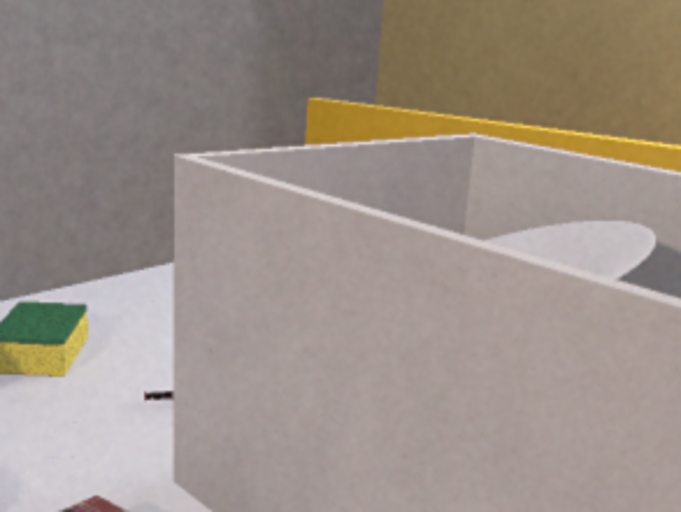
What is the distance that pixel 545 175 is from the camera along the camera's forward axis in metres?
0.71

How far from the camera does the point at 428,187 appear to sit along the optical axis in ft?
2.42

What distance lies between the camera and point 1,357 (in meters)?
0.82

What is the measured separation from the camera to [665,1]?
88.52 inches

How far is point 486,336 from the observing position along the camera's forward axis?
0.42 metres

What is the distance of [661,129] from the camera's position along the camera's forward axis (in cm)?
229.2

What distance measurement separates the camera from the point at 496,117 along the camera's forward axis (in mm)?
2541

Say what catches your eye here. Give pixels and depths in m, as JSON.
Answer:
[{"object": "sponge", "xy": [38, 338], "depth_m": 0.815}]
